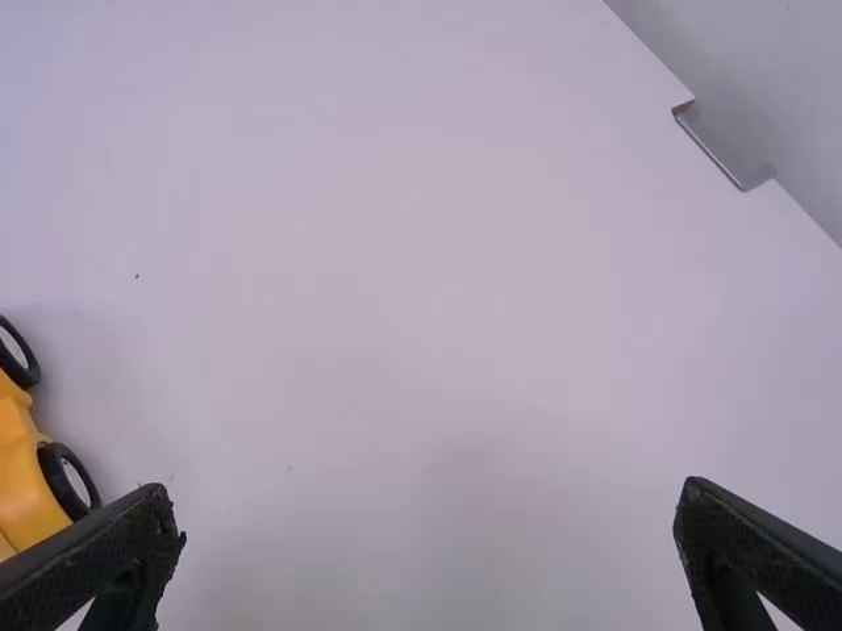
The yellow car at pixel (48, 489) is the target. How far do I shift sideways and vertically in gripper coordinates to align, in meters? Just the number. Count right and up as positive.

-0.096, -0.022

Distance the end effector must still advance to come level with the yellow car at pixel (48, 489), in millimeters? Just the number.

27

